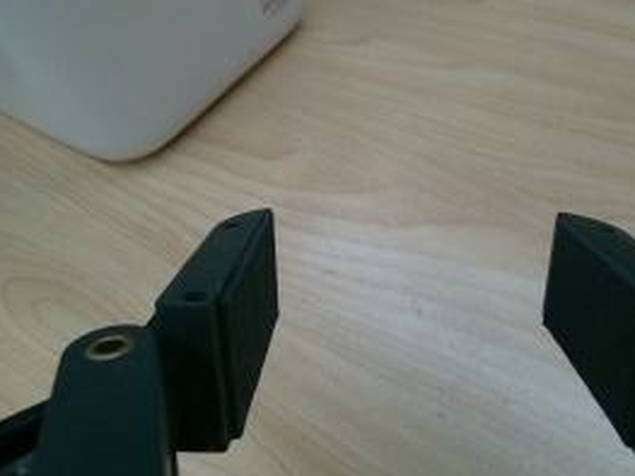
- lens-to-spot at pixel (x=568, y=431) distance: 6.8 inches
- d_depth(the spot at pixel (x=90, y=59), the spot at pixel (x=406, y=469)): 2.1 inches
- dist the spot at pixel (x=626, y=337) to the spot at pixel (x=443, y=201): 6.5 inches
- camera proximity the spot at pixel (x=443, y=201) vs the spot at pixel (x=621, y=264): the spot at pixel (x=621, y=264)
